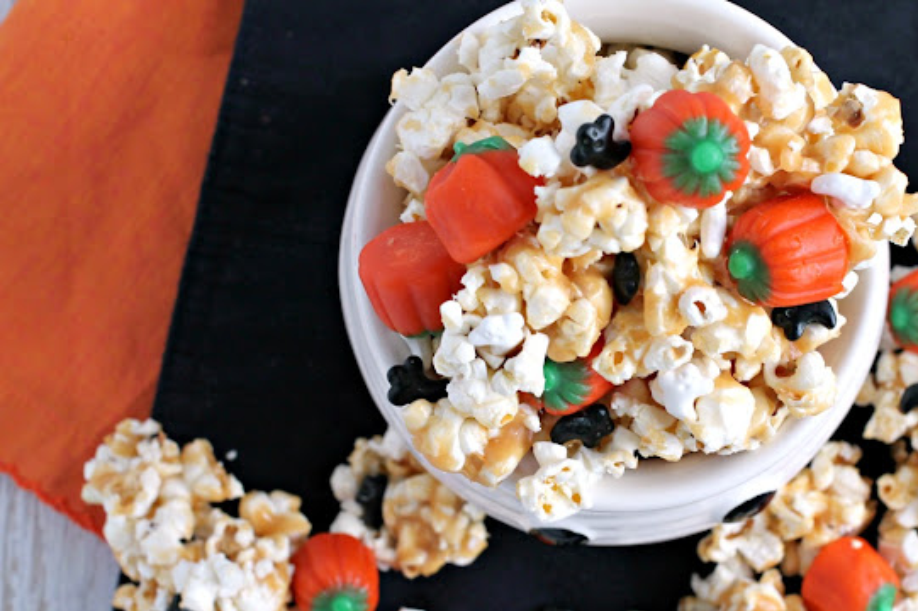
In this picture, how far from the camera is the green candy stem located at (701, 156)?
28.2 cm

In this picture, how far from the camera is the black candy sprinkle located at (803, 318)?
30.5 cm

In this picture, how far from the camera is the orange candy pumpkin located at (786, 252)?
29.1 cm

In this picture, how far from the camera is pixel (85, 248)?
40.7 cm

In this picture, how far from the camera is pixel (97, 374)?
40.4 cm

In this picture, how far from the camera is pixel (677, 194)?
28.8 cm

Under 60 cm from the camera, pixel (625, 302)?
yes

